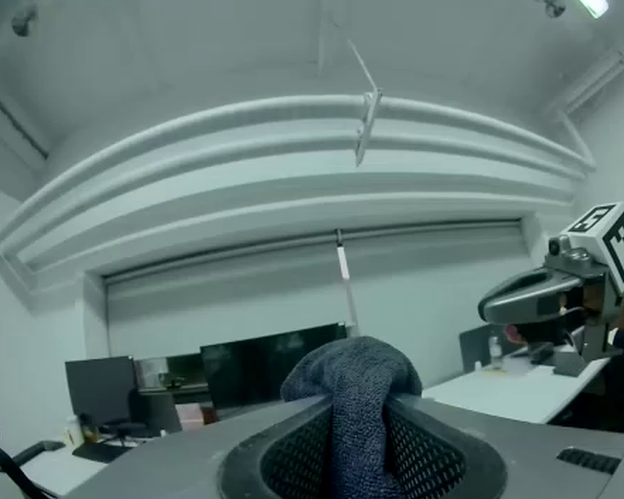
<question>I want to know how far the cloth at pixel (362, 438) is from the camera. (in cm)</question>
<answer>Approx. 6.7 cm.</answer>
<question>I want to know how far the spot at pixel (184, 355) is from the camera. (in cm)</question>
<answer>Approx. 121.3 cm.</answer>
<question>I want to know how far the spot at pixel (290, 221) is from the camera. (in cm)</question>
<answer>Approx. 124.9 cm.</answer>
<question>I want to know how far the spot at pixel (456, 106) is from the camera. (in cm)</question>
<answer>Approx. 81.2 cm.</answer>
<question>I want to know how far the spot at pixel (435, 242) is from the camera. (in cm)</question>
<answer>Approx. 142.9 cm.</answer>
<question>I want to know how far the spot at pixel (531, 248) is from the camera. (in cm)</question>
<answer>Approx. 136.6 cm.</answer>
